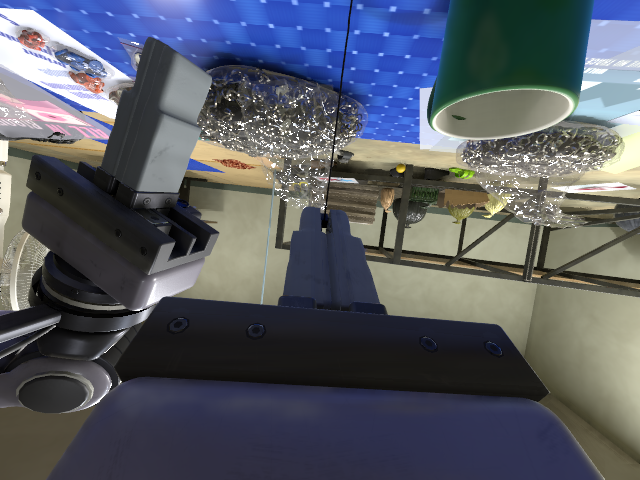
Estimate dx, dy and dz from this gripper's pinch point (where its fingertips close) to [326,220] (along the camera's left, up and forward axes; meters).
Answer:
(-0.003, 0.004, -0.010)

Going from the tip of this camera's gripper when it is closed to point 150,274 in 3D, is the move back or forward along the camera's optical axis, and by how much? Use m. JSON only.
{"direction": "back", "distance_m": 0.019}

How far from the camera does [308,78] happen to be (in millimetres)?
314

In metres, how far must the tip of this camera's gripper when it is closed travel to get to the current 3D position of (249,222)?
4.89

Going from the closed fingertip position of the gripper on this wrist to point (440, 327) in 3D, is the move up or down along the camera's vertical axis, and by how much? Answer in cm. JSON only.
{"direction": "down", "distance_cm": 3.1}

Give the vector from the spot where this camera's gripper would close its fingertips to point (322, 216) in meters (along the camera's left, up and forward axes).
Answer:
(0.000, 0.007, -0.007)

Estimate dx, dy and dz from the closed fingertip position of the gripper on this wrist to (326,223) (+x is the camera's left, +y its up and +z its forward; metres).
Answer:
(-0.003, 0.002, -0.010)

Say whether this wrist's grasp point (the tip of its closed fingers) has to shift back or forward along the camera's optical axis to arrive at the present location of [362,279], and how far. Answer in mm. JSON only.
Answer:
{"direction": "back", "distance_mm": 58}

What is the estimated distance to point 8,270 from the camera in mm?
1038

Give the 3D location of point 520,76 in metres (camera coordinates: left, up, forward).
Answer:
(-0.105, 0.086, 0.131)

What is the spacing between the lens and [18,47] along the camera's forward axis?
321mm

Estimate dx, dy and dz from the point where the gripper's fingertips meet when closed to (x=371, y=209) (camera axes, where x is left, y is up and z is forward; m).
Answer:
(-0.473, 0.274, 2.134)

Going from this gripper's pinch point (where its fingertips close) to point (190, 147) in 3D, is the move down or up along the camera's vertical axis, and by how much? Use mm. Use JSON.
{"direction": "up", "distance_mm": 49}

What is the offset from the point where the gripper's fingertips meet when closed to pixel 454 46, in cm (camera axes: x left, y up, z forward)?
(-8.3, 11.4, 0.2)

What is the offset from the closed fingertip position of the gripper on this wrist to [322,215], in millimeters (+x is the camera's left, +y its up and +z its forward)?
(0, 7, -5)

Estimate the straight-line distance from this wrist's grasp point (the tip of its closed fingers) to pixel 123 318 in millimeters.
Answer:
136

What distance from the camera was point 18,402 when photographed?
0.16 metres
